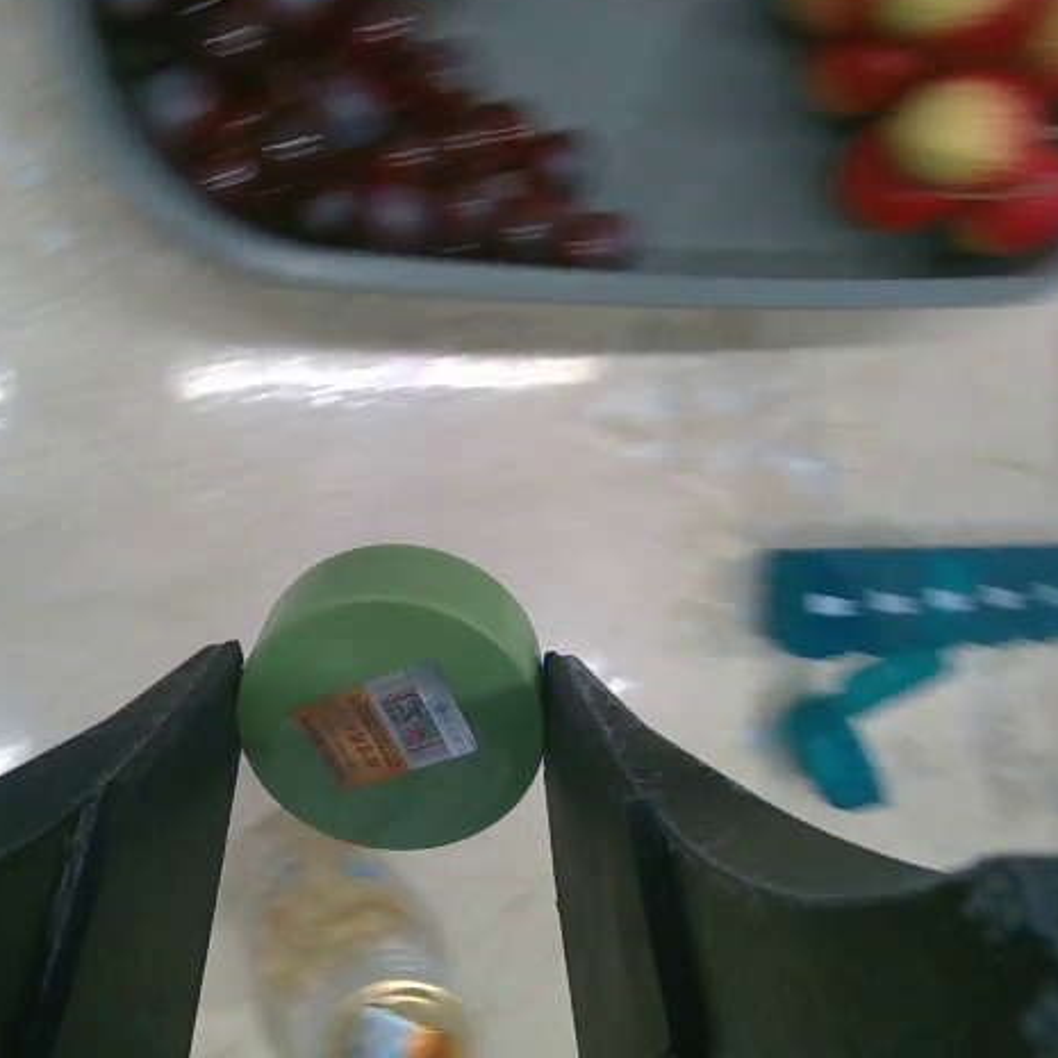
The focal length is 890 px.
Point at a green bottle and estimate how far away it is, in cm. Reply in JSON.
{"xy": [392, 676], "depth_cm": 13.4}
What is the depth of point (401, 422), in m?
0.285
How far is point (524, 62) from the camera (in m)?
0.288
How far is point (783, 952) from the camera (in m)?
0.048
